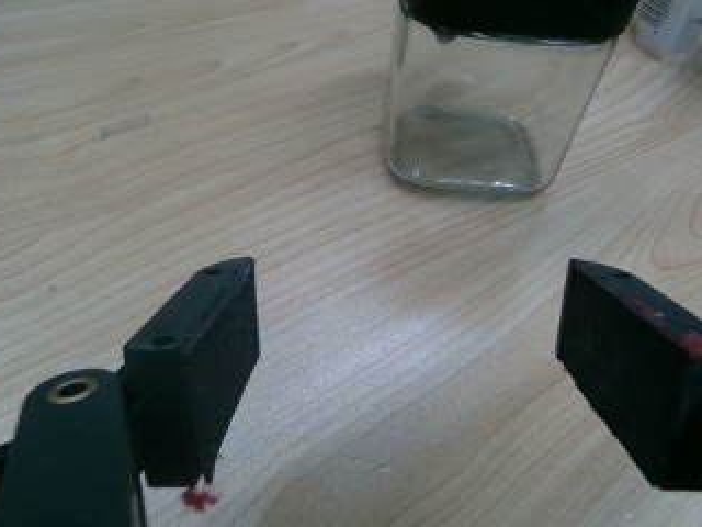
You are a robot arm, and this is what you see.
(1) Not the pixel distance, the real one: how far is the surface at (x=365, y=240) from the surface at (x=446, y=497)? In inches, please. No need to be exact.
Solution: about 4 inches
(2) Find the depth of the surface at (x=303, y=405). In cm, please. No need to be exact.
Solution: about 13 centimetres
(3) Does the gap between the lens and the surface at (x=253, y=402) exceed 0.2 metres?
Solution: no
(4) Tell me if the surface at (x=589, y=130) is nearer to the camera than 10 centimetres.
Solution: no
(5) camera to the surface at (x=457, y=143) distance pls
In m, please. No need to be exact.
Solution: about 0.18 metres
